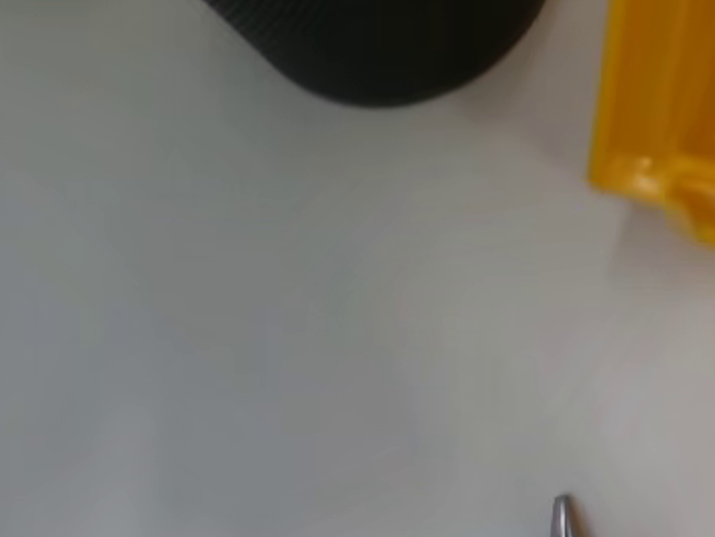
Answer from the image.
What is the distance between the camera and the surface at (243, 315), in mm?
290mm.

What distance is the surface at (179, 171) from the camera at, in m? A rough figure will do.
0.30m.

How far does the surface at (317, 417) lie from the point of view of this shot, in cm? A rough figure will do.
28cm.

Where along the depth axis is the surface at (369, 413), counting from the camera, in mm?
279mm.

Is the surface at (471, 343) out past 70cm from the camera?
No.

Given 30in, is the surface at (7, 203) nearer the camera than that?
Yes.

